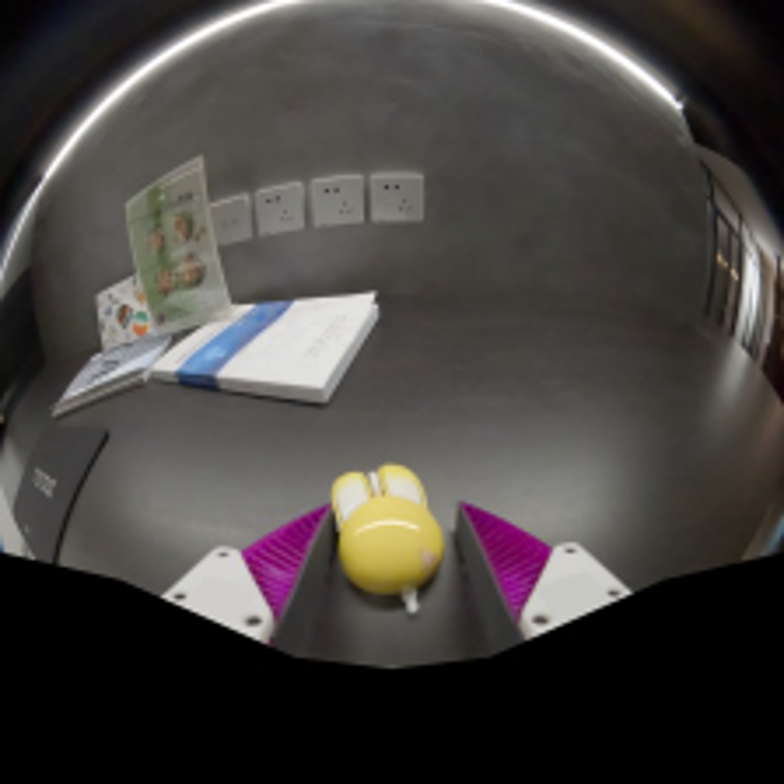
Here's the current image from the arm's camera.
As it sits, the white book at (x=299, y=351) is 3.4 cm tall.
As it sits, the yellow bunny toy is 5.0 cm tall.
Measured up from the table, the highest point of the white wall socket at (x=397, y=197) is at 23.1 cm.
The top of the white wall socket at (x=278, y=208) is 22.8 cm above the table.
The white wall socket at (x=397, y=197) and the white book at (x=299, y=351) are 31.4 cm apart.
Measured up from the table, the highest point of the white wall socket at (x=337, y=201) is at 23.0 cm.
